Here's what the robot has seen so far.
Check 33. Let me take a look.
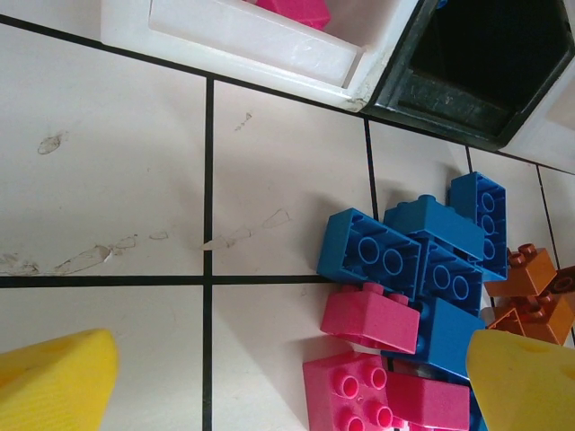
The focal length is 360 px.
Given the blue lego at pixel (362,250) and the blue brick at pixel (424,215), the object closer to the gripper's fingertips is the blue lego.
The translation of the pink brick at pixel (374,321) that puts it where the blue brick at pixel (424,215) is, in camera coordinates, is 3 cm right, 4 cm up and 3 cm forward.
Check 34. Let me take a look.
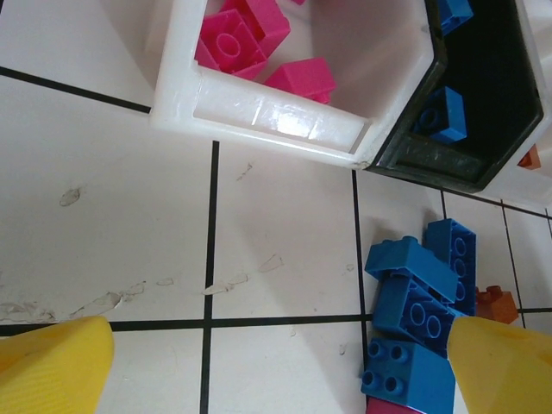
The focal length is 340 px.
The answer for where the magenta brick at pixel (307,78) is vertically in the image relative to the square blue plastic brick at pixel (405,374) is up.
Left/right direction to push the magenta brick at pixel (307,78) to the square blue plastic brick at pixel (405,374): right.
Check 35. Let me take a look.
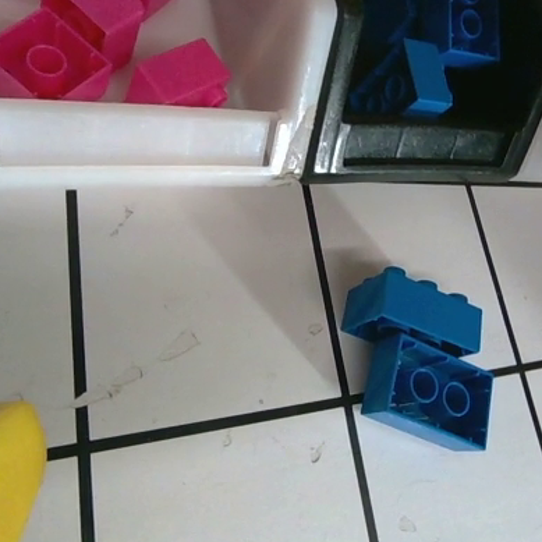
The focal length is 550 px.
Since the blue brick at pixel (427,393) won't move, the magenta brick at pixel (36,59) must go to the right in the image to meet it.
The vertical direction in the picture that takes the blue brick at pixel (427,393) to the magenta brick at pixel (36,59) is up.
